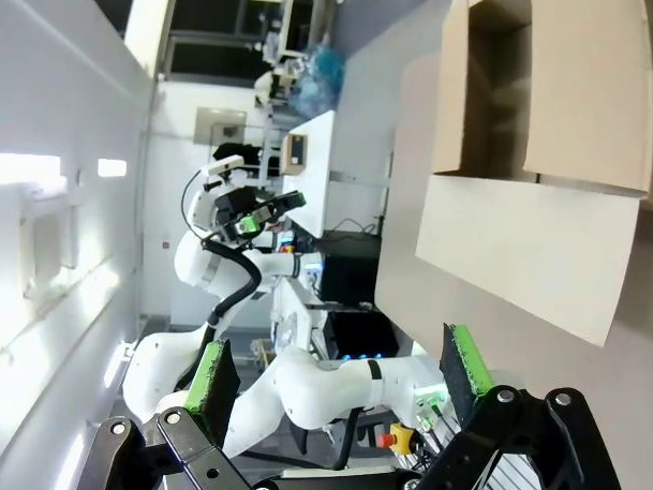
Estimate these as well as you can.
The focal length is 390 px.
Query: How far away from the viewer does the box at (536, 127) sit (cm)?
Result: That's 31.1 cm.
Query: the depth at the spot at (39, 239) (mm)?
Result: Around 2413 mm.
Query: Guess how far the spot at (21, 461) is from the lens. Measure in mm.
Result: 1794 mm or so.
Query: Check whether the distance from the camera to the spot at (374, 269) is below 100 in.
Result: Yes.
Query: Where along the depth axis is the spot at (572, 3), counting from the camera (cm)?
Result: Estimated at 25.6 cm.
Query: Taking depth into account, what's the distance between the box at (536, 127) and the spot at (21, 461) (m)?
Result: Straight line: 3.163 m.
